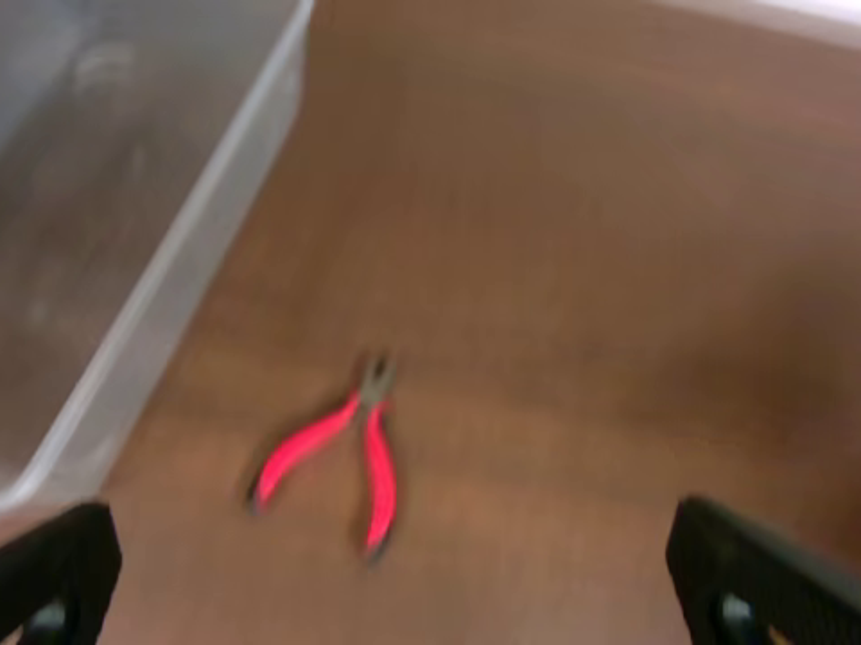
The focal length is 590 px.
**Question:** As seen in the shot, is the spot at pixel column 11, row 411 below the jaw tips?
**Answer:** No.

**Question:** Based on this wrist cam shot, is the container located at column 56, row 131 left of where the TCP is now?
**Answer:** Yes

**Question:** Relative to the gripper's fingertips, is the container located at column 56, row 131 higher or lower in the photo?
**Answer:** In the photo, the container located at column 56, row 131 appears higher than the gripper's fingertips.

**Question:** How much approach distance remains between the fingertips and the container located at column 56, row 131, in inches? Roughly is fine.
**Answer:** Roughly 13 in ahead of the tips.

